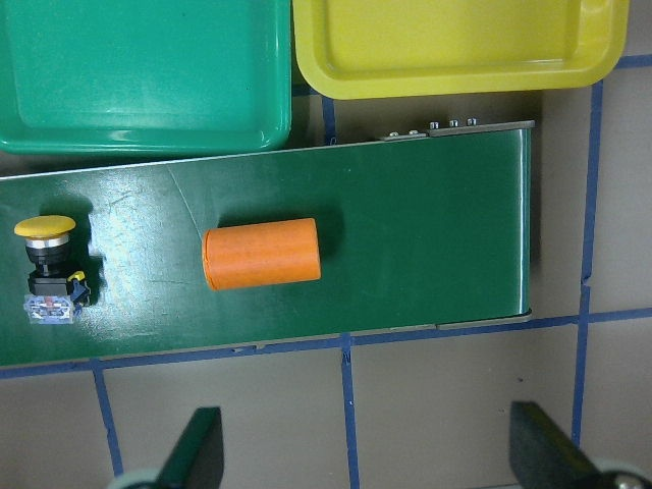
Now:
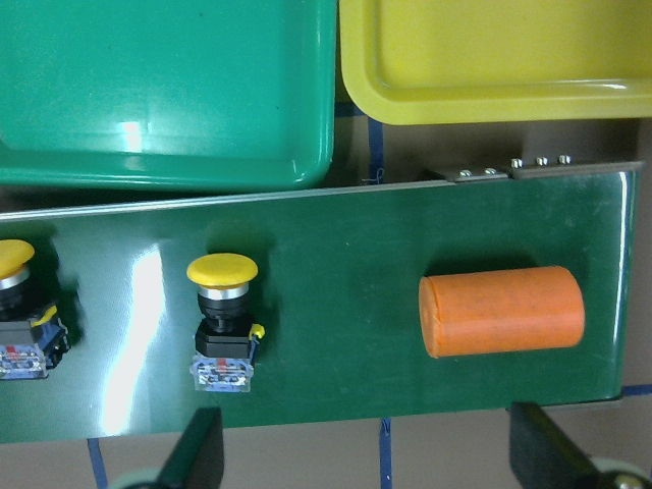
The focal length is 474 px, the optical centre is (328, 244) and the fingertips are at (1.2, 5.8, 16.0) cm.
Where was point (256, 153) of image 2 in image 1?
[230, 126]
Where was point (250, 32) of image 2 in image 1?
[223, 28]
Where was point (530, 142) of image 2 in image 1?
[454, 112]
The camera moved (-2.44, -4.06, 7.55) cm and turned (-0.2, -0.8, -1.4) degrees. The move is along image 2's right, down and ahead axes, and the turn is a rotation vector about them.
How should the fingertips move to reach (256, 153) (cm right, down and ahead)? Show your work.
Same point in image 1: (230, 126)
Lens distortion: small
Without the rotation = (230, 126) rotated by (0.2, 0.8, 1.4) degrees = (240, 122)
Parallax in y = 122 - 153 = -31 px
Pixels from centre = 122 - 244 = -122 px
Depth = (focal length · move down - pixels from centre · move ahead) / parallax = (474 · (-4.06) - (-122) · 7.55) / (-31) = (-1924.44 - (-921.1)) / (-31) = -1003.34 / (-31) = 32.4 cm
Right of the camera = (x - centre x) · depth / focal length = (256 - 328) · 32.4 / 474 = -4.9 cm
Down from the camera = (y - centre y) · depth / focal length = (153 - 244) · 32.4 / 474 = -6.2 cm
From the fingertips = (right, down, depth) - fingertips = (-4.9, -6.2, 32.4) - (1.2, 5.8, 16.0) = (-6.1, -12.0, 16.4) cm
Between the fingers? no
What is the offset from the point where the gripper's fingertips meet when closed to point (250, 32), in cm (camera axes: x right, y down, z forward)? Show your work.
Same point in image 1: (223, 28)
Lens distortion: small, but the parallax is too slight for a reliable depth
Estimated depth ≈ 30.8 cm
Right of the camera = (x - centre x) · depth / focal length = (250 - 328) · 30.8 / 474 = -5.1 cm
Down from the camera = (y - centre y) · depth / focal length = (32 - 244) · 30.8 / 474 = -13.8 cm
From the fingertips = (right, down, depth) - fingertips = (-5.1, -13.8, 30.8) - (1.2, 5.8, 16.0) = (-6.3, -19.6, 14.8) cm
Between the fingers? no
